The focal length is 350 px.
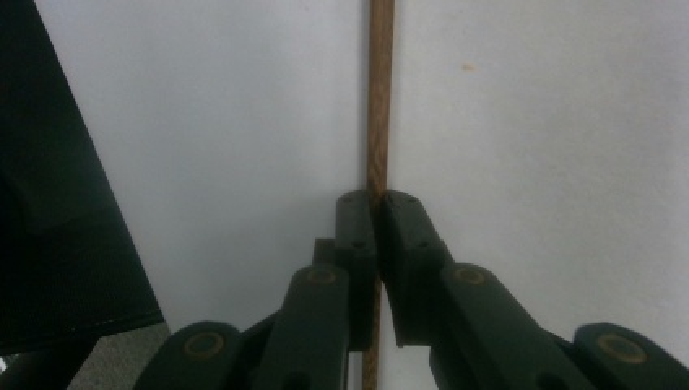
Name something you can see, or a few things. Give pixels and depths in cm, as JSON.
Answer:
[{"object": "chopstick", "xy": [377, 98], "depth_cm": 10.2}]

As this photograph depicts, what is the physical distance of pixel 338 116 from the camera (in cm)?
10.6

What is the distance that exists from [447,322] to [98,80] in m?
0.111

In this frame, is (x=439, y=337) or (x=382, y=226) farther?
(x=382, y=226)

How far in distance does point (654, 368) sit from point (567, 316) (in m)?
0.088

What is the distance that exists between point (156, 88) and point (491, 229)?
112mm

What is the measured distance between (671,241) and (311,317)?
0.134m

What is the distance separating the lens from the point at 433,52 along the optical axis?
10.2cm

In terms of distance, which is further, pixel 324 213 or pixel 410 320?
pixel 324 213

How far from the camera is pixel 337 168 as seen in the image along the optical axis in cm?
11.0

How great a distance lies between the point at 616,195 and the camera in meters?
0.115

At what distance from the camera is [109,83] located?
100 mm

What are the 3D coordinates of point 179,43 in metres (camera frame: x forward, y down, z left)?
(0.098, -0.043, 0.046)

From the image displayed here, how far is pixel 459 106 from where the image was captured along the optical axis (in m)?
0.106

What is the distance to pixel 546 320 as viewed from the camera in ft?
0.416

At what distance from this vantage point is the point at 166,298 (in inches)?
4.67

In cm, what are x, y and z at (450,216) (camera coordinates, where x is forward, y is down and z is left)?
(11.5, 0.7, -3.5)

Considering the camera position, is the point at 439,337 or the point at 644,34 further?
the point at 644,34
